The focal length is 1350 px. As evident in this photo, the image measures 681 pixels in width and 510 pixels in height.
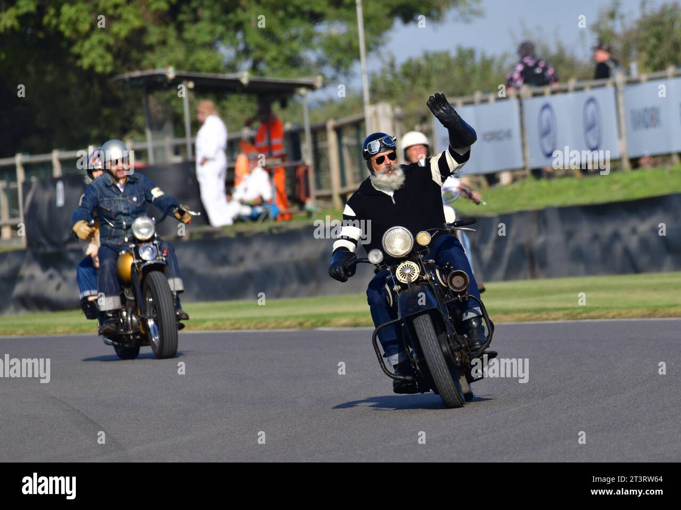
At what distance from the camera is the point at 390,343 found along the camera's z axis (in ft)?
27.9

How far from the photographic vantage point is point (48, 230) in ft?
80.8

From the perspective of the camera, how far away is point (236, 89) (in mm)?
26597

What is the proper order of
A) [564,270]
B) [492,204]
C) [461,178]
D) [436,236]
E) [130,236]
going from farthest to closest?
[492,204] > [564,270] > [461,178] > [130,236] > [436,236]

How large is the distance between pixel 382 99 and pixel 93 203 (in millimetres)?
35404

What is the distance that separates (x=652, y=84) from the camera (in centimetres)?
2544

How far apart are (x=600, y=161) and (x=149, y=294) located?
15.8 m

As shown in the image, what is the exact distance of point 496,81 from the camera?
46680 mm

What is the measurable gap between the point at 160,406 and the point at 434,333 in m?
2.42

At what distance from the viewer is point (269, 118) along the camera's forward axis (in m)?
25.9

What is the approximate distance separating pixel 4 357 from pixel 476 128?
15.1 m

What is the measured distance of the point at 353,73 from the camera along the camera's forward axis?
4503cm

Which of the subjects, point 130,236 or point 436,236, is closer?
point 436,236

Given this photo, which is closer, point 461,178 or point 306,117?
point 461,178

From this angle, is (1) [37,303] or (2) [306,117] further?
(2) [306,117]

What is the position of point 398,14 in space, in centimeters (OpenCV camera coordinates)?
(186, -776, 4337)

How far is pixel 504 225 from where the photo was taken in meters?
18.6

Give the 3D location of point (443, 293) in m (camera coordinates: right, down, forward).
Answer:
(0.64, 0.24, 8.37)

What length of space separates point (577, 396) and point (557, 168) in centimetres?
1898

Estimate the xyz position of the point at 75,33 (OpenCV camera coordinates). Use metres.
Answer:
(-7.69, -6.41, 39.07)

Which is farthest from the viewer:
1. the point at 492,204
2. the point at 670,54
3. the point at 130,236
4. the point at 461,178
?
the point at 670,54

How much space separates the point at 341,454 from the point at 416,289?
1.49 m
